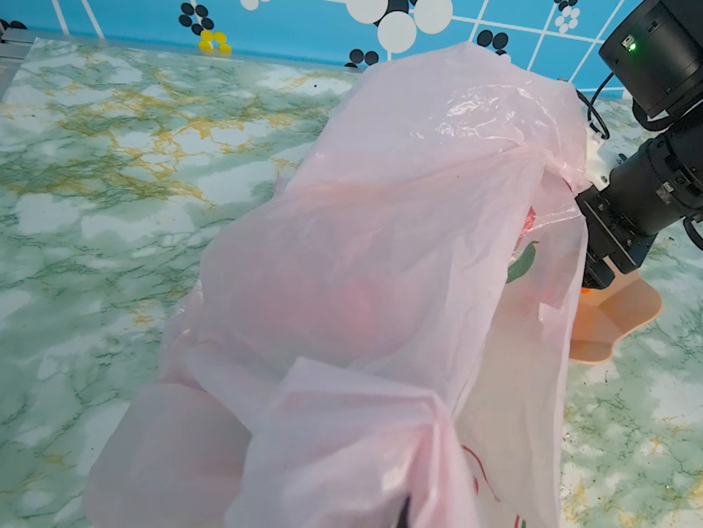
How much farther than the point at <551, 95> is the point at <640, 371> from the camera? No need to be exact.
4 inches
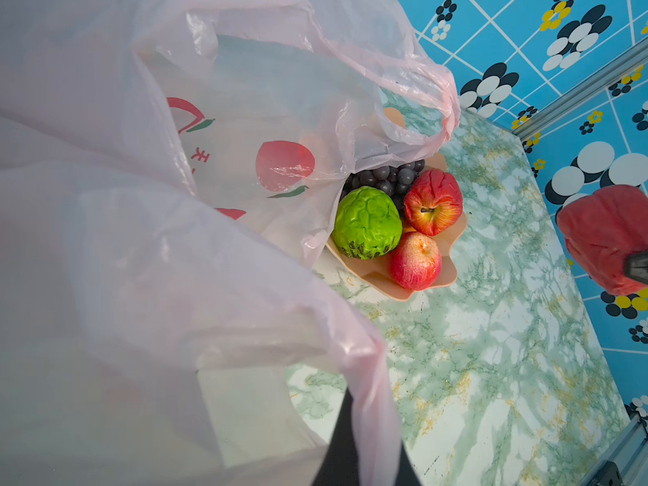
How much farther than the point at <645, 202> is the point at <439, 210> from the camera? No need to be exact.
4 inches
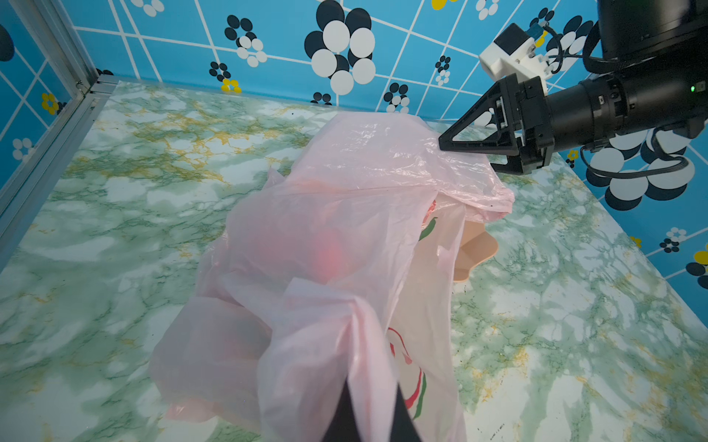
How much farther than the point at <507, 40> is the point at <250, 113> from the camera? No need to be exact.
9 inches
